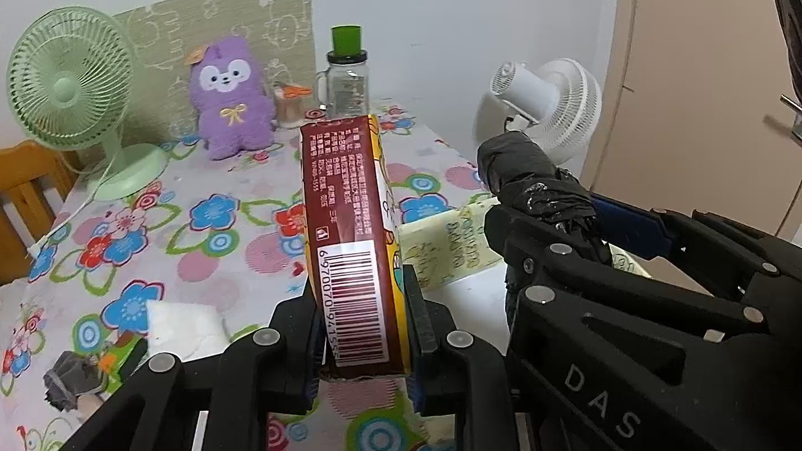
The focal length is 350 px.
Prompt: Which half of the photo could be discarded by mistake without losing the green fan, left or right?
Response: right

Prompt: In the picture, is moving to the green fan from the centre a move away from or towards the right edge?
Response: away from

